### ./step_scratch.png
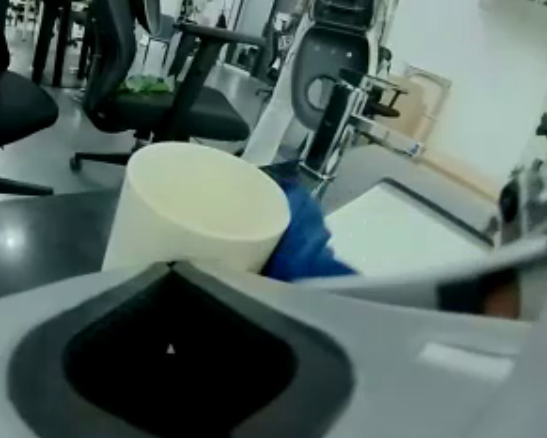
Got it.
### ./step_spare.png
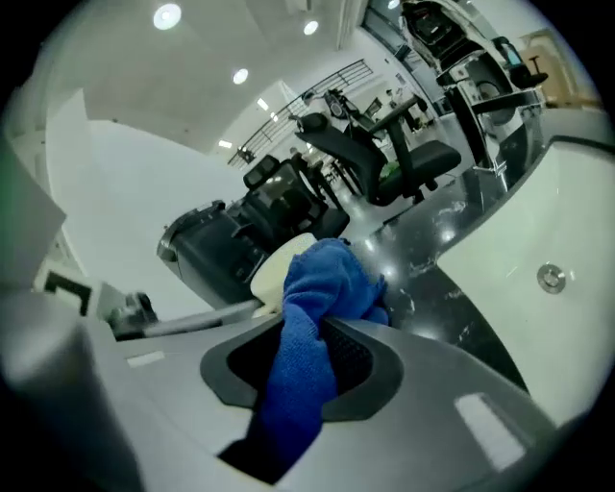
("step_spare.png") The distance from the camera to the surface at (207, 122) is 364.4 cm.
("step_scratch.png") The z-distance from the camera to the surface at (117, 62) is 64.0 cm.
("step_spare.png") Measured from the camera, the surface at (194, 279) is 71.1 cm away.
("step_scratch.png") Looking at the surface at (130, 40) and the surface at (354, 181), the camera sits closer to the surface at (354, 181).
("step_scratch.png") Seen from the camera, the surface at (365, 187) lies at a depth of 55.4 cm.
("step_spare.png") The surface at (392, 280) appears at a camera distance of 15.2 cm.
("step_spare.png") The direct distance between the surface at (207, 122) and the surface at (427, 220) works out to 663.3 cm.
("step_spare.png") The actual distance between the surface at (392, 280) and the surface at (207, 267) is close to 87.2 cm.
